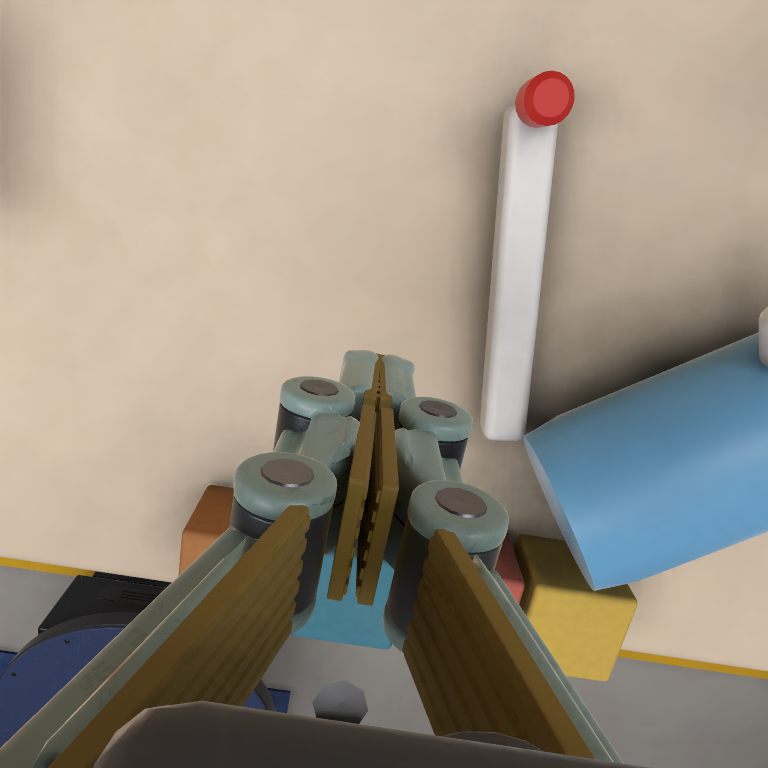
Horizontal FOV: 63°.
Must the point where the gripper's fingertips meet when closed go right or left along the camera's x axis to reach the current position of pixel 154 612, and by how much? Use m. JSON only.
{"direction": "left", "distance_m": 0.032}

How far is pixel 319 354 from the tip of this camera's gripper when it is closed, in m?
0.13

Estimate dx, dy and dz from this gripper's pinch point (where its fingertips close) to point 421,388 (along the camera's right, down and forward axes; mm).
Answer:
(24, -9, 130)

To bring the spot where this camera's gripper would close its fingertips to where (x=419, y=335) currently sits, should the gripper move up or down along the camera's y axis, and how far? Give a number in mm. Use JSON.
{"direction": "up", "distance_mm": 36}

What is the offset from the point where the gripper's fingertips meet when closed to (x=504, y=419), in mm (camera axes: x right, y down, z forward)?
(65, 7, 112)

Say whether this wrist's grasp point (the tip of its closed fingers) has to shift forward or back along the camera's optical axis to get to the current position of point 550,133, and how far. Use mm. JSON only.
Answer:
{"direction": "forward", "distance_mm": 67}

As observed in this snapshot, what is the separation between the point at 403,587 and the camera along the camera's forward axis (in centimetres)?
13.1

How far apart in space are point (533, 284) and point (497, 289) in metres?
0.02

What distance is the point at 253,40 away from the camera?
27.9 cm

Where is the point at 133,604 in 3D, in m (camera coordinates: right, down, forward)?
(-0.453, 0.399, 1.133)

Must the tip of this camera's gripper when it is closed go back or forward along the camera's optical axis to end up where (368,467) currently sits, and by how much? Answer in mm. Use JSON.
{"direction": "back", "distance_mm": 62}

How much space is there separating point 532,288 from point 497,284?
0.054 feet

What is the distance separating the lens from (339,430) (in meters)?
0.16

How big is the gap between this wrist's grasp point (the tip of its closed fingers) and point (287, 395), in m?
0.04

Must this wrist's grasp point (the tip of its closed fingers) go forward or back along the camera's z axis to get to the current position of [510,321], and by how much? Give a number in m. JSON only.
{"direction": "forward", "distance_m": 0.095}

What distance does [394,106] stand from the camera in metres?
0.29

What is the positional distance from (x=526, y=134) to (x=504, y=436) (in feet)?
0.47

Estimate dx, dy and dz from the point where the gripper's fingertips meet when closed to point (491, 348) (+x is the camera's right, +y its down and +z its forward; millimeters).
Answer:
(57, -29, 102)

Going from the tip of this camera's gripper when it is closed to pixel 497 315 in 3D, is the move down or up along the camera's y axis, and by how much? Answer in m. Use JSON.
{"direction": "up", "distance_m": 0.044}

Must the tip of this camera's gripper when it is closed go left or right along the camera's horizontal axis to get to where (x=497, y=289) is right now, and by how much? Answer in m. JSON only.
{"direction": "right", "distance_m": 0.058}
